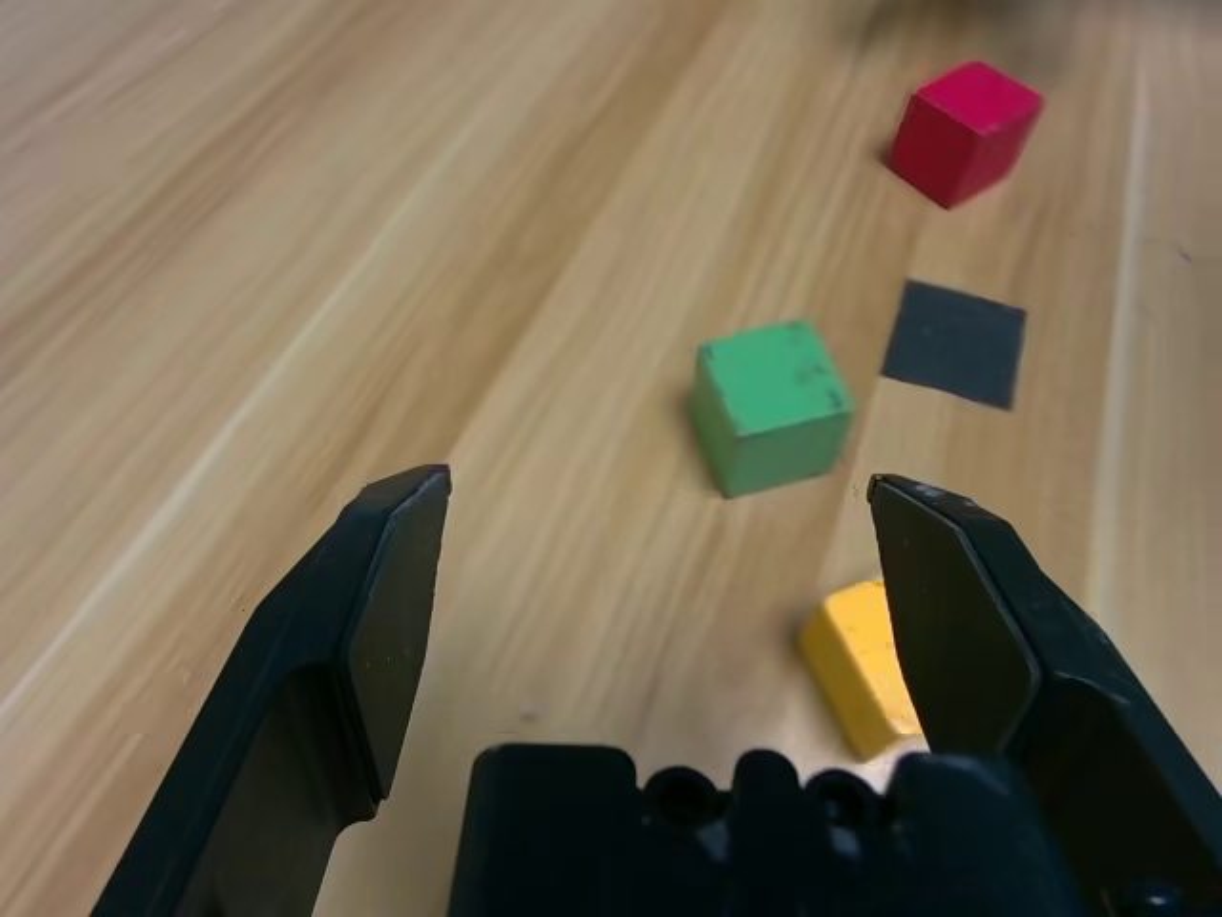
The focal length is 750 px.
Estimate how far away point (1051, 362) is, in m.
0.282
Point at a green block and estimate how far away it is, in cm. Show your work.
Position in the image: (770, 407)
Endpoints: (749, 328), (790, 481)
Size in the image = √((790 - 749)² + (481 - 328)²) = 158 px
Physical size ≈ 5.3 cm
Distance from the camera = focal length · physical size / size in the image = 750 · 5.3 / 158 = 25.2 cm
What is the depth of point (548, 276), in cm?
31.9
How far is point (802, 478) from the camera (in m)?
0.258
